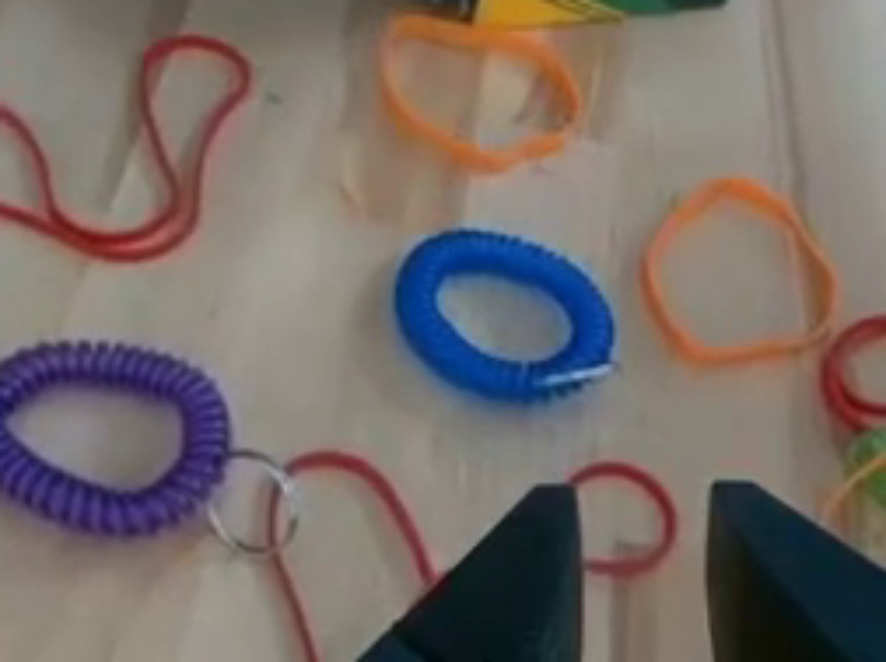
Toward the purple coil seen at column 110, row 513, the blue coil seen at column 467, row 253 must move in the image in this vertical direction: down.
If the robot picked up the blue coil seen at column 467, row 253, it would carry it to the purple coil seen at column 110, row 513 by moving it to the left in the frame.
